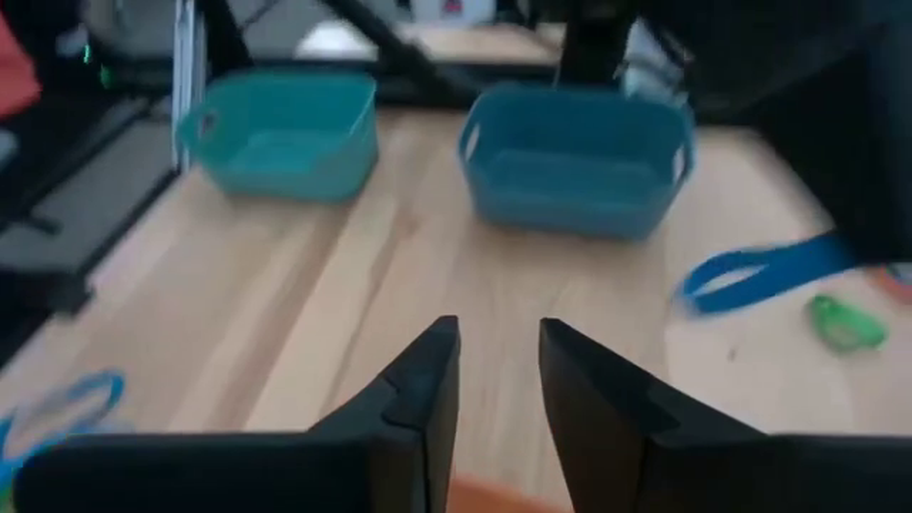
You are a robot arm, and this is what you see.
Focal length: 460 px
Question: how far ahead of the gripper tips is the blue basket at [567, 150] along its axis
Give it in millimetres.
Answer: Roughly 301 millimetres ahead of the tips.

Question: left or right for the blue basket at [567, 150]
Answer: Right, I think.

